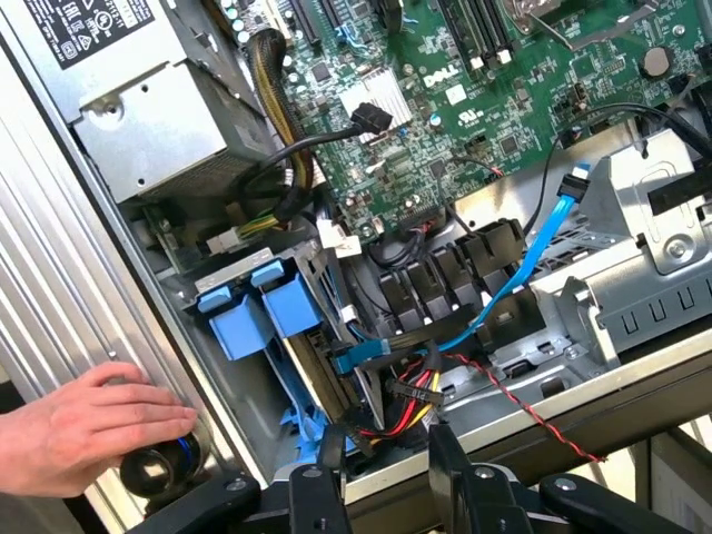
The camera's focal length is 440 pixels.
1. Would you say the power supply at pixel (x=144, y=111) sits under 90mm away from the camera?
no
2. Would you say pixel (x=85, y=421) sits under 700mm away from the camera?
yes
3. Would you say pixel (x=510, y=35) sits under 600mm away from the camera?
yes
